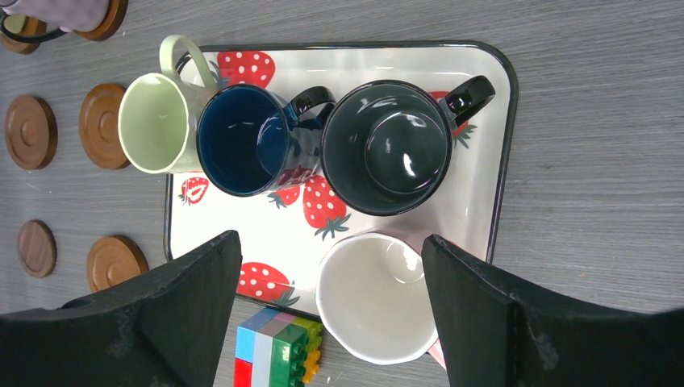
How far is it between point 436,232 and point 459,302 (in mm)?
210

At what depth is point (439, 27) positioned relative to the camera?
29.7 centimetres

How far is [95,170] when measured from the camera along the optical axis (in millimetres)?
476

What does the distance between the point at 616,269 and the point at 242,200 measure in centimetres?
34.4

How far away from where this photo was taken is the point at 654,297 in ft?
0.84

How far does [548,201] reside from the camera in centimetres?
27.7

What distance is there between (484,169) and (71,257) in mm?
572

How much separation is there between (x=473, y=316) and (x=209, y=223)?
0.36 meters

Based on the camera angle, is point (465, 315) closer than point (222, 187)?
Yes

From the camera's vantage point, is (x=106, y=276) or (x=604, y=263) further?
(x=106, y=276)

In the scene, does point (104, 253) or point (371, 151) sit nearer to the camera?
point (371, 151)

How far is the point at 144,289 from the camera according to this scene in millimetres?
85

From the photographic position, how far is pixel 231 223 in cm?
39.1

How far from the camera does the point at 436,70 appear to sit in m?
0.29

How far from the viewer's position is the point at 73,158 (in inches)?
19.31

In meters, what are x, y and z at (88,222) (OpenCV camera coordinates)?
(-0.353, 0.034, 0.489)

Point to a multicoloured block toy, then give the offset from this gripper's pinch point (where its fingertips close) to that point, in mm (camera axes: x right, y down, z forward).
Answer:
(278, 351), offset (-49, 118, 160)

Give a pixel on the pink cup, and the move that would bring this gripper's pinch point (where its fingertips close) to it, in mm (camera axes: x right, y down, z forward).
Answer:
(375,302), offset (30, 58, 103)

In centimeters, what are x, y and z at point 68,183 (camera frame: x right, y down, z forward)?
(-38.9, -2.1, 49.9)

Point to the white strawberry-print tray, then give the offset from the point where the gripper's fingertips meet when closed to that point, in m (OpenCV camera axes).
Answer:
(504, 161), offset (0.134, -0.046, 0.122)
